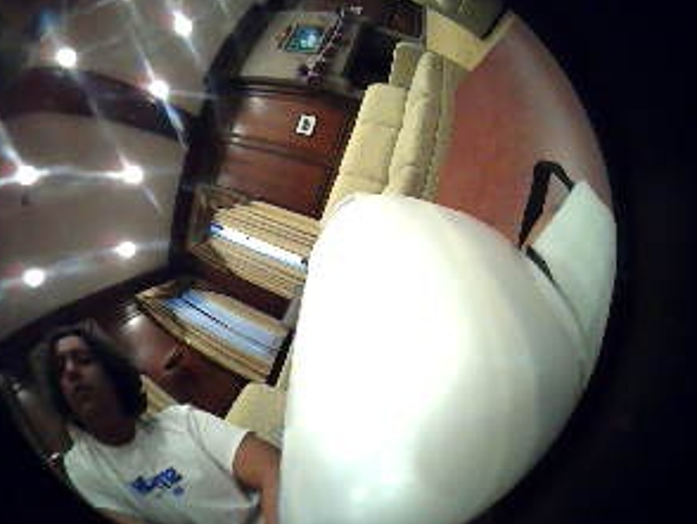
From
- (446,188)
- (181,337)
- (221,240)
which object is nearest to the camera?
(446,188)

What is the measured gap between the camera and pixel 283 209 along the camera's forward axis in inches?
113.37

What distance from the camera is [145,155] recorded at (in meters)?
1.506

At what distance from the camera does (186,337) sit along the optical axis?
212.6 cm

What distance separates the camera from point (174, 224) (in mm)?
2807

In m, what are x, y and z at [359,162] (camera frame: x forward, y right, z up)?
(1.446, 0.123, 0.835)

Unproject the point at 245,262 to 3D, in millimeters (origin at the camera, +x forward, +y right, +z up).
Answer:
(3150, -1953, -21)

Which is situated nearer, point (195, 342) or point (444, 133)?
point (444, 133)

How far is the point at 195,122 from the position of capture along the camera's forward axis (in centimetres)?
216.5

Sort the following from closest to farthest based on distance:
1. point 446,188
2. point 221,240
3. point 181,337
point 446,188
point 181,337
point 221,240

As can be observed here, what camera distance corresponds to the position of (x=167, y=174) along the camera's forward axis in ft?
6.952

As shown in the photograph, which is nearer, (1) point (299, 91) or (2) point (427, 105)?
(2) point (427, 105)

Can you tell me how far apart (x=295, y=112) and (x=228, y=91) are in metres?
1.763

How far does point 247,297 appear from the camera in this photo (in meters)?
3.362

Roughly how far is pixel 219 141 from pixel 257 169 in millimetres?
1181

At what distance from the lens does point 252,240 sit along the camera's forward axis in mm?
3066

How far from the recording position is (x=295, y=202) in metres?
2.969

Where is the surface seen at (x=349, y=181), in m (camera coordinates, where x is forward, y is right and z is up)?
(1.483, 0.032, 0.678)

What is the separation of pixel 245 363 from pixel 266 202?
2810 millimetres

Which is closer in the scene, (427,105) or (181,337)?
(427,105)

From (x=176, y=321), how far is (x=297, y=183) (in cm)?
331.9

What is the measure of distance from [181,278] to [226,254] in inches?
54.96

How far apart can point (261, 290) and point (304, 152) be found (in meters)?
2.711
